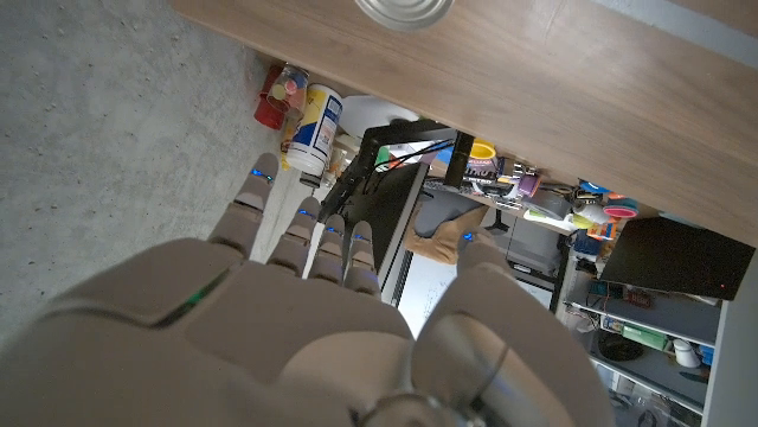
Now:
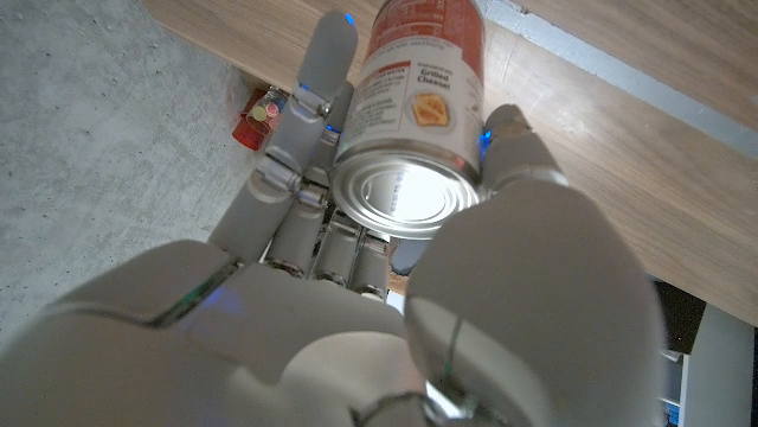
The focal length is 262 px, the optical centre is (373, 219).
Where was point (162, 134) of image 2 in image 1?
[193, 125]
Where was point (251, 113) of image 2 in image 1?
[271, 92]
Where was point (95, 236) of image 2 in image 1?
[151, 228]
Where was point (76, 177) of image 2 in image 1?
[129, 177]
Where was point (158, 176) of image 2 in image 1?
[194, 166]
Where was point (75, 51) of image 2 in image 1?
[111, 57]
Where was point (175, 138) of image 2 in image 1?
[205, 127]
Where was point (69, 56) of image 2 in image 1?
[107, 63]
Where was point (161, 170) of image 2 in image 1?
[196, 160]
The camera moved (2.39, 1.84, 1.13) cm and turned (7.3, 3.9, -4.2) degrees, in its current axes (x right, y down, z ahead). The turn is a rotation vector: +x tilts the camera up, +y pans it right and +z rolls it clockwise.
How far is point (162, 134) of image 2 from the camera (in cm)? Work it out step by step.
In image 1: (193, 125)
Lens distortion: small, but non-square pixels can throw off triangulation
Depth ≈ 52.0 cm
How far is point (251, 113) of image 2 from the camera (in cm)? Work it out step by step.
In image 1: (271, 92)
Lens distortion: small, but non-square pixels can throw off triangulation
Depth ≈ 65.9 cm
